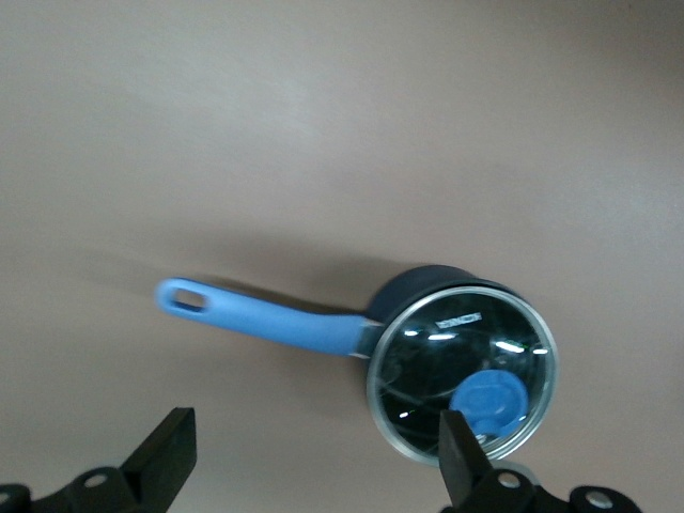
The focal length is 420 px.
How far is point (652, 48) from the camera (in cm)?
41.6
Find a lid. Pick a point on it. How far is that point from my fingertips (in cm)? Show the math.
Where the fingertips would meet: at (319, 417), depth ≈ 16.4 cm
Lid: at (450, 344), depth ≈ 36.8 cm
Ahead = object depth - fingertip depth = 36.8 - 16.4 = 20.4 cm
Right of the fingertips ≈ 10.4 cm
Down from the fingertips ≈ 1.2 cm
Distance = sqrt(ahead^2 + right^2 + down^2) = sqrt(20.4^2 + 10.4^2 + 1.2^2) = 22.9 cm
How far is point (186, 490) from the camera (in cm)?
45.1
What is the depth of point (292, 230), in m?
0.410
